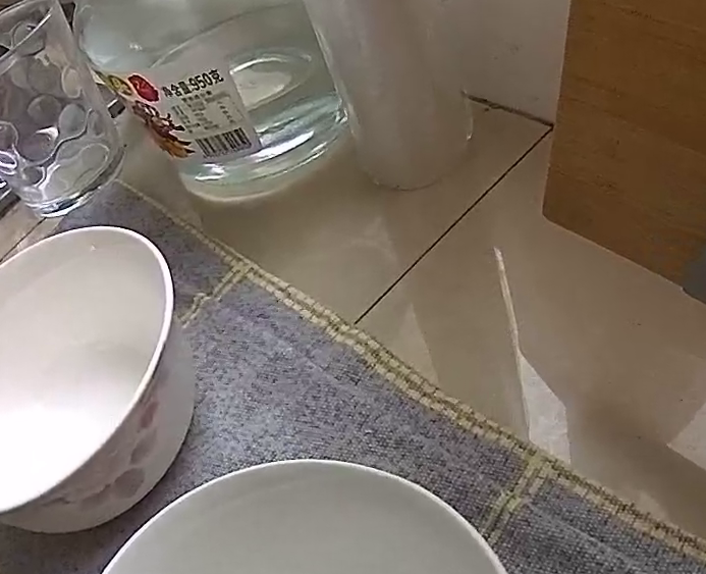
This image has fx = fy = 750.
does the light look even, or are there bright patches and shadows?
bright patches and shadows

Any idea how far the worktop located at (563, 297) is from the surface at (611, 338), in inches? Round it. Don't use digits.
One inch.

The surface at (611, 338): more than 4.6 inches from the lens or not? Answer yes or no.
Yes.

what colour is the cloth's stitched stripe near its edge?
yellow

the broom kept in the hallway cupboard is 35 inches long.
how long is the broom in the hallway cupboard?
the broom is 35 inches long.

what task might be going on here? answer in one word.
tidying

